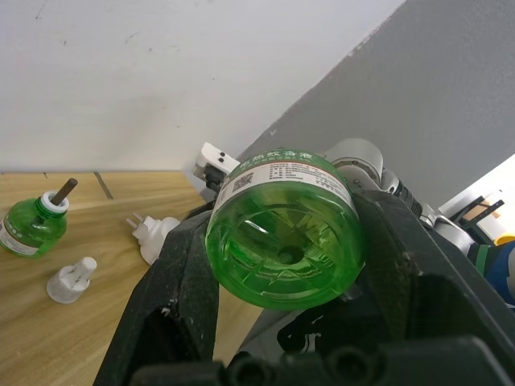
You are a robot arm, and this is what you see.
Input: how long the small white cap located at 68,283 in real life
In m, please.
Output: 0.042 m
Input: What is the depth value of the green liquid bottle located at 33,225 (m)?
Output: 0.240 m
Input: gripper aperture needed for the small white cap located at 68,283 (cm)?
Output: 2.5 cm
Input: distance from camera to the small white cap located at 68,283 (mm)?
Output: 244 mm
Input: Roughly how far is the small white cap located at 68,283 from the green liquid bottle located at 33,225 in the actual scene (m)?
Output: 0.052 m
